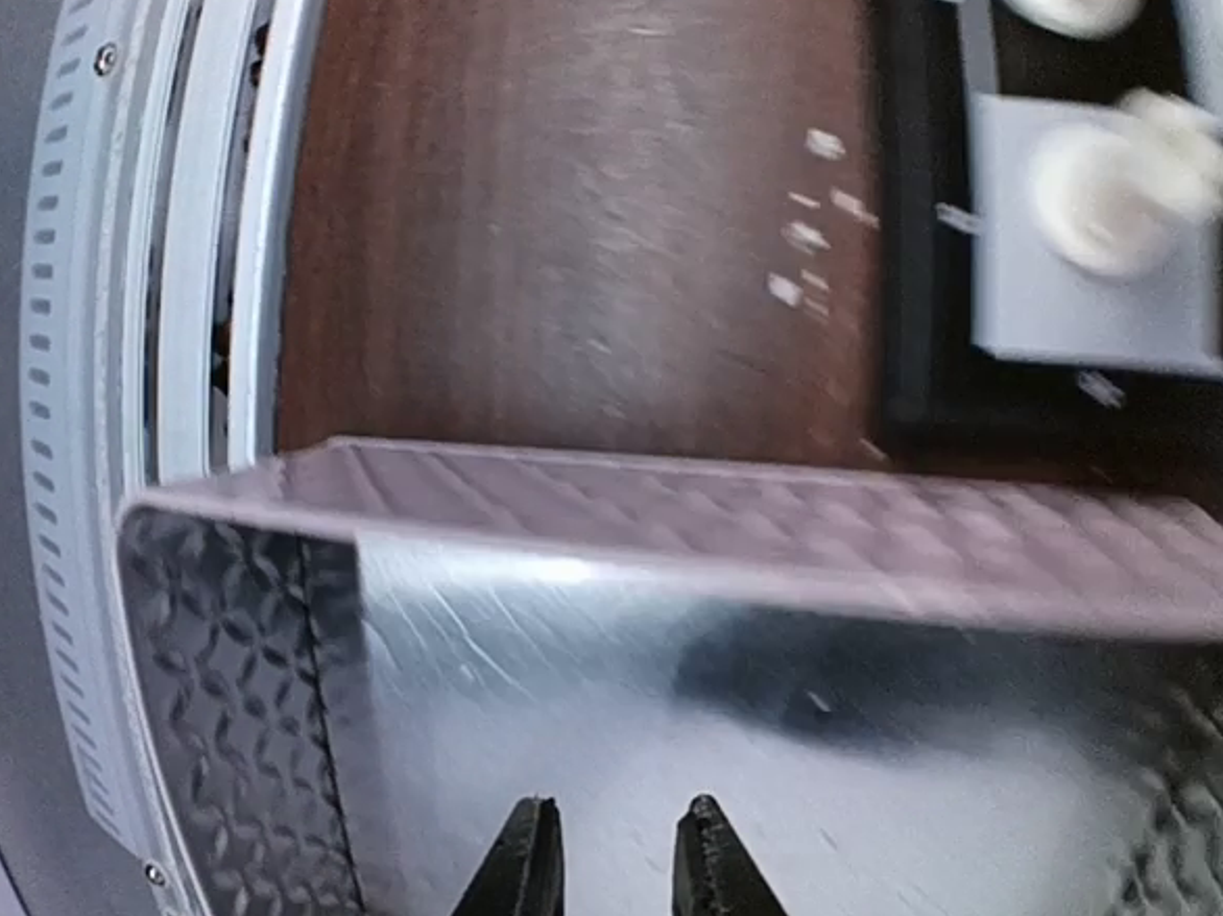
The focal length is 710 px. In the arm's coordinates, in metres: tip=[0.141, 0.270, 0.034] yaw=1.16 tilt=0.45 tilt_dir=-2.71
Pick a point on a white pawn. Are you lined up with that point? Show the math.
White pawn: pixel (1117, 193)
Spot straight below the gripper: (666, 744)
Gap right in the picture: about 0.064 m
Gap up in the picture: about 0.087 m
Picture right, in the arm's axes = (cos(yaw), sin(yaw)) = (cos(1.16), sin(1.16)) = (0.399, 0.917)
Picture up, in the arm's axes = (-sin(yaw), cos(yaw)) = (-0.917, 0.399)
Move = gap right * picture right + gap up * picture up = 0.064 * (0.399, 0.917) + 0.087 * (-0.917, 0.399) = (-0.054, 0.093) m
Goal = tip + move = (0.141, 0.270) + (-0.054, 0.093) = (0.087, 0.363) m
Length of the move = sqrt((-0.054)^2 + 0.093^2) = 0.108 m
Lined up (within 0.02 m)? 0.108 >= 0.02, so no
